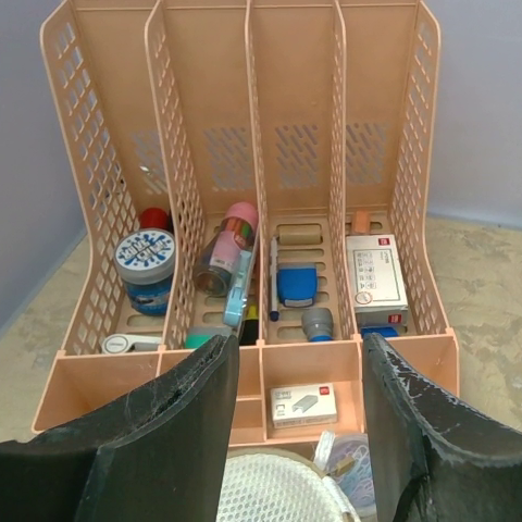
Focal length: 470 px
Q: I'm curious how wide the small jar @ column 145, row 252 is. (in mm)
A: About 53 mm, judging by the image.
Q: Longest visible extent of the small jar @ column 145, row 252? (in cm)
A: Looks like 8.8 cm.
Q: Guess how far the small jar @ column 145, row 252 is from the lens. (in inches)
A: Somewhere near 18.5 in.
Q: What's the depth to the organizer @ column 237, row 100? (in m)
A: Close to 0.491 m.
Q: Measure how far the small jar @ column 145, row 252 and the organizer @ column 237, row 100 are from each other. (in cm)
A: Around 18.5 cm, point to point.
